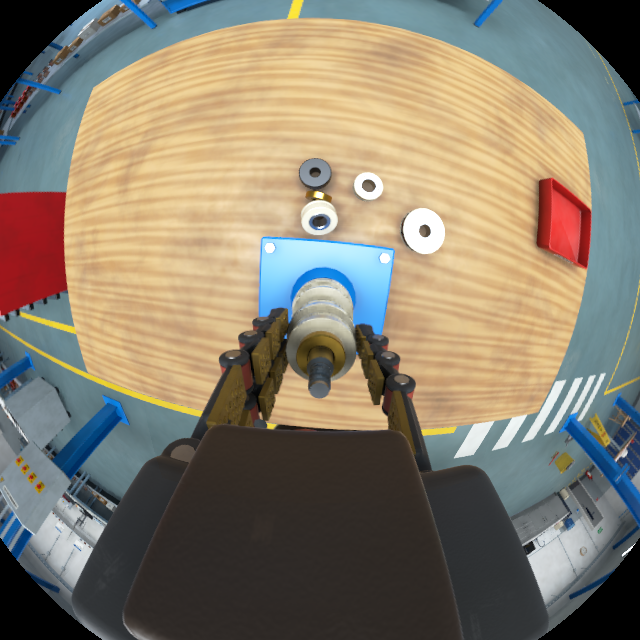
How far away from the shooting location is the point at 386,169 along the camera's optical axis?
0.826 ft

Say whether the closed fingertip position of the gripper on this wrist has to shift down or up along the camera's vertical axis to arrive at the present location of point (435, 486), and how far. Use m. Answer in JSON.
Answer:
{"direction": "down", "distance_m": 0.018}

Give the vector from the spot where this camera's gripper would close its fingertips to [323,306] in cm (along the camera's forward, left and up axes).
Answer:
(0.3, -0.1, 2.8)

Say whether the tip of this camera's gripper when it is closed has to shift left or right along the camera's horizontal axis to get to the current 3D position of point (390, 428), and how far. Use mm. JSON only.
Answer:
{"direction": "right", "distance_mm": 31}

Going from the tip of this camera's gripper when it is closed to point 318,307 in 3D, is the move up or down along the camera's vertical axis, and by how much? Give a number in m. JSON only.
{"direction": "up", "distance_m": 0.027}

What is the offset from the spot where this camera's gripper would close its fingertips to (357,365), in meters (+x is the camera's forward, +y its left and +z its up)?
(0.175, -0.055, -0.050)

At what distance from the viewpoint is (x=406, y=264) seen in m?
0.29

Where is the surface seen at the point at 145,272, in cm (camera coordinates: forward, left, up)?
(30.2, 28.5, 7.8)

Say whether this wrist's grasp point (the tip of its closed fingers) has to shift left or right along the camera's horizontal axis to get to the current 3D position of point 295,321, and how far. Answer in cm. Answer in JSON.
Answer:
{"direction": "left", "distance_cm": 1.9}

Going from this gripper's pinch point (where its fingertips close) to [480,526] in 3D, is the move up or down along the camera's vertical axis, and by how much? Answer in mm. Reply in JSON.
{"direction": "down", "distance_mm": 22}

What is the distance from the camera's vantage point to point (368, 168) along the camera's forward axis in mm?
253

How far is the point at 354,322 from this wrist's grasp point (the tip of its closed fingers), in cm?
14.6

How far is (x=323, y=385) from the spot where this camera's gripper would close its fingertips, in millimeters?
56

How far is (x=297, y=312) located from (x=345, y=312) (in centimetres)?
3.8

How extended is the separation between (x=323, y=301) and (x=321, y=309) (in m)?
0.01

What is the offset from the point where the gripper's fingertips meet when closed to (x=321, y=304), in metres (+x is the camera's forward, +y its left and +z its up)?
(0.002, 0.000, 0.029)

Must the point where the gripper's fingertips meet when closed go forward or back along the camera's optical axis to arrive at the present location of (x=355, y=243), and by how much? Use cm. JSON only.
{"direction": "forward", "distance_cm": 10.7}

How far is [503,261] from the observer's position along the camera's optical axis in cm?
28.2

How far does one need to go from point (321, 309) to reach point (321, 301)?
1.3 cm

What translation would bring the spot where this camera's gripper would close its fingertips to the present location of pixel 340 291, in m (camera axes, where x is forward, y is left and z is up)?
(0.062, -0.019, 0.046)
